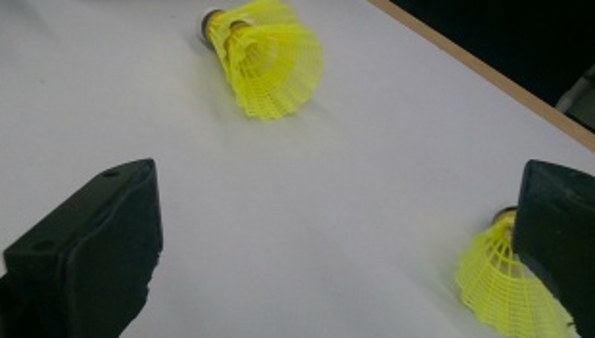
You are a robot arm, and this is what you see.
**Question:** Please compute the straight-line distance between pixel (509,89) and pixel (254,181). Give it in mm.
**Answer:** ~375 mm.

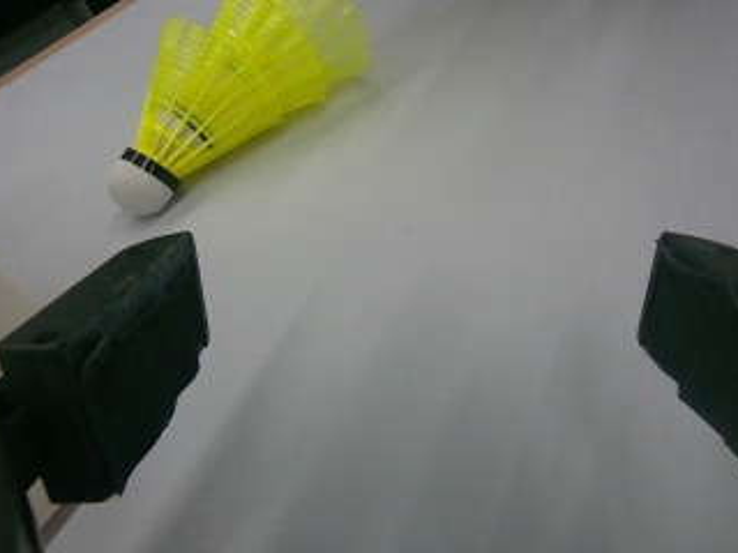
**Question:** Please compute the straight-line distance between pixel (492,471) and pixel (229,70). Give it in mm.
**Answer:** ~200 mm.

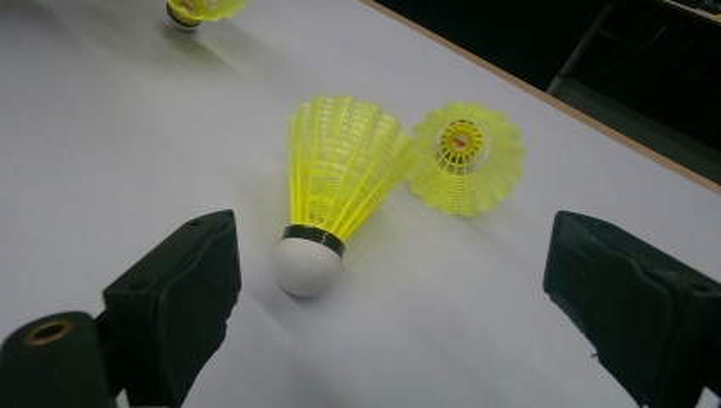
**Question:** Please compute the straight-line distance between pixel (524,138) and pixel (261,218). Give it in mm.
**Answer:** ~245 mm.

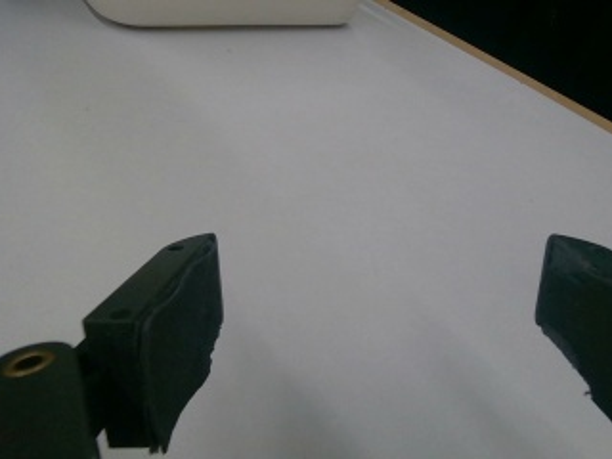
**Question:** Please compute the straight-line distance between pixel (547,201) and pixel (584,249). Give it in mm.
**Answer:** ~194 mm.

